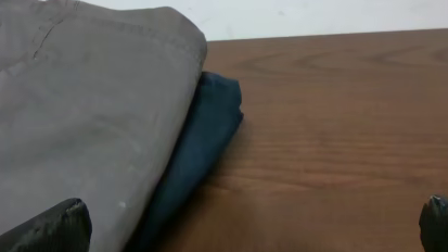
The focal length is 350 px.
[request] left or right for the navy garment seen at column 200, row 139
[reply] left
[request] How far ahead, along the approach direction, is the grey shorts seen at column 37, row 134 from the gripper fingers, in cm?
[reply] 11.1
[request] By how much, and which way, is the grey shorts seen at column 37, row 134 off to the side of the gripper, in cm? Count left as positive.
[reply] 13.5
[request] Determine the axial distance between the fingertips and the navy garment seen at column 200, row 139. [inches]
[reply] 6.2
